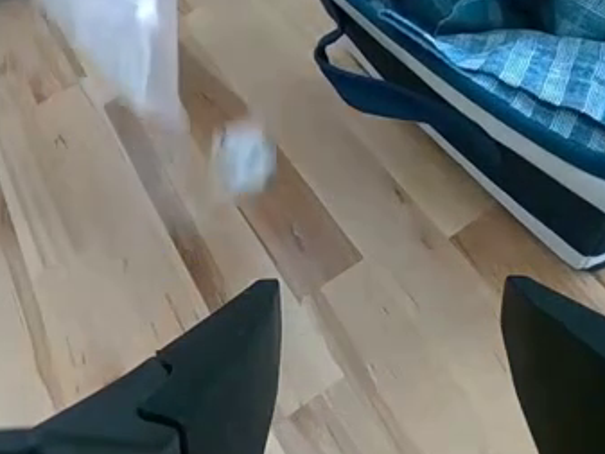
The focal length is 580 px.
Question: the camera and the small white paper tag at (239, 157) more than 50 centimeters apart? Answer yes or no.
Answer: no

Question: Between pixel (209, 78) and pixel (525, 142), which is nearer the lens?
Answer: pixel (525, 142)

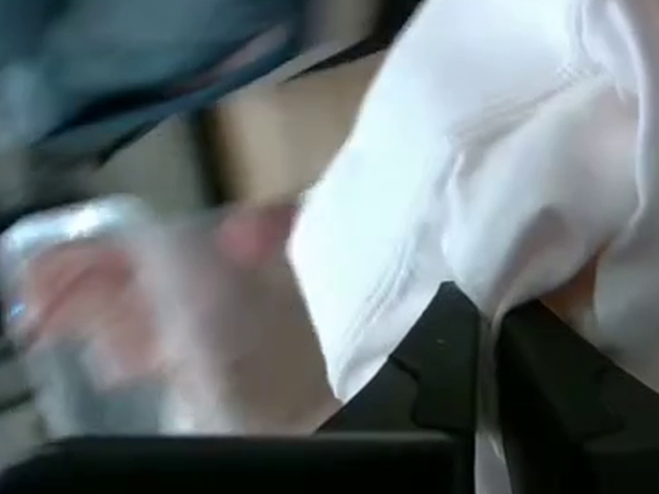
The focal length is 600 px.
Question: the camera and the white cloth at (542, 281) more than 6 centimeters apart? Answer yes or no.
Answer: yes

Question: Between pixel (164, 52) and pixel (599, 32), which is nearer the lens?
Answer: pixel (599, 32)

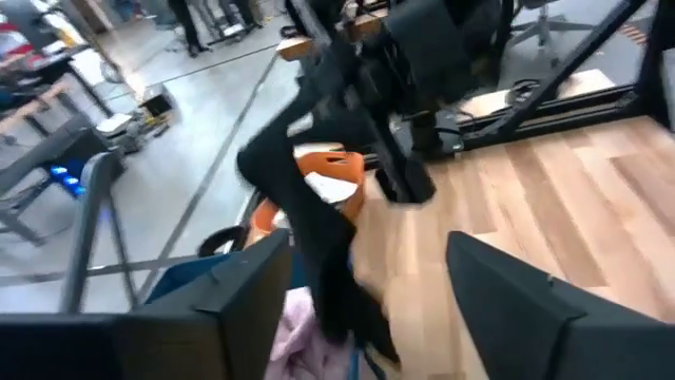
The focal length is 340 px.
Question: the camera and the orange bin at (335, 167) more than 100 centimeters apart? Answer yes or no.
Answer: no

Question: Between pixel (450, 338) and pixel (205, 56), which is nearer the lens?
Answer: pixel (450, 338)

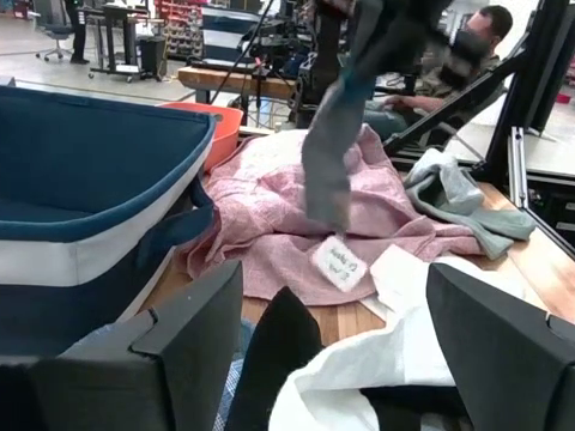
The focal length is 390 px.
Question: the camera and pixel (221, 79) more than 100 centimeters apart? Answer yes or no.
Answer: yes

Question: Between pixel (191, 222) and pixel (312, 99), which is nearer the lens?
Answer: pixel (191, 222)

